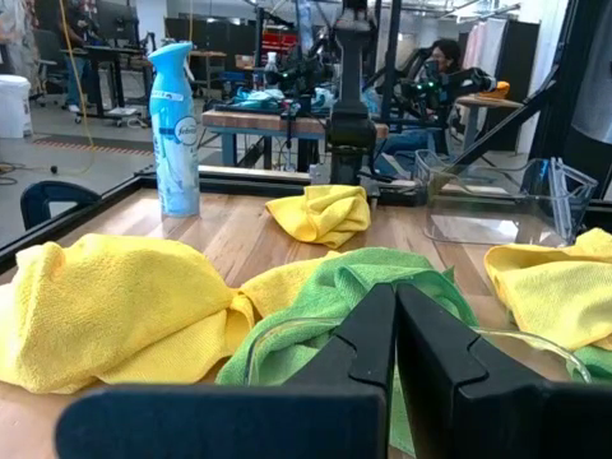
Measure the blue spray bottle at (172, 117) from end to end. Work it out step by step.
Actual span ~ 24.1 cm
Endpoints: (168, 45), (179, 217)
Span in pixels = sqrt((179 - 168)**2 + (217 - 45)**2) = 172 px
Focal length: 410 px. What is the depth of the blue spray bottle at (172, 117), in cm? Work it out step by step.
Depth = focal length * actual span / span in pixels = 410 * 24.1 / 172 = 57.4 cm
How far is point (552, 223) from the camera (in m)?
0.71
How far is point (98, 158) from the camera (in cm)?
377.9
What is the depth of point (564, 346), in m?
0.36
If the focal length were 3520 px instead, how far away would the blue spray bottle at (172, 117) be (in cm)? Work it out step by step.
Depth = focal length * actual span / span in pixels = 3520 * 24.1 / 172 = 493.2 cm
